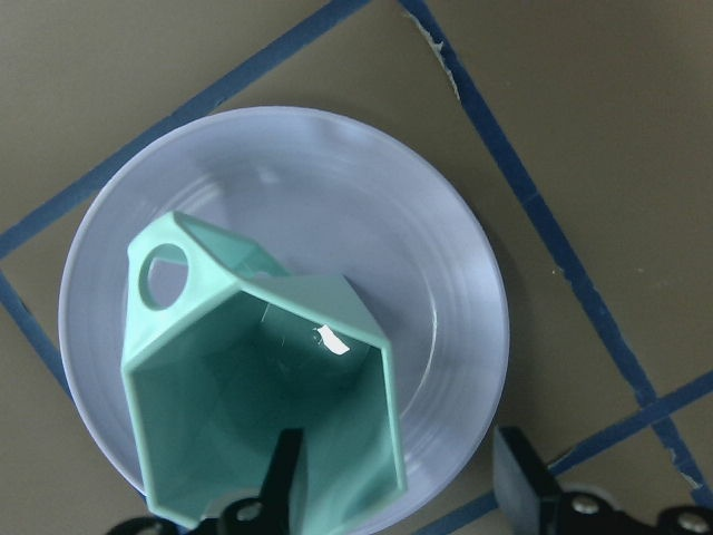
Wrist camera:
depth reading for the mint cup located at (257, 401)	23 centimeters
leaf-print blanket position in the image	No leaf-print blanket visible
camera-to-lavender plate located at (446, 279) distance	25 centimeters
distance the spot at (579, 58) to the spot at (169, 280)	22 centimeters
distance from camera to the spot at (244, 229)	25 centimeters
